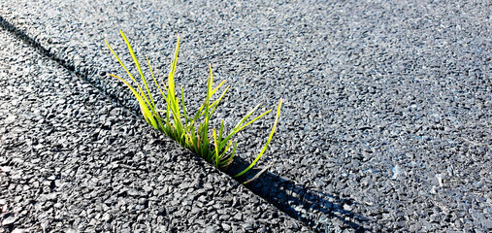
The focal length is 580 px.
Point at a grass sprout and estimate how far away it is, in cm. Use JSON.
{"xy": [184, 122], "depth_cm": 53.8}
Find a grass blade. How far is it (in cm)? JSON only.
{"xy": [266, 144], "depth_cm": 47.9}
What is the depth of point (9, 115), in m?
0.53
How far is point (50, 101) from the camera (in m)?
0.55
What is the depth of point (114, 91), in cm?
56.7
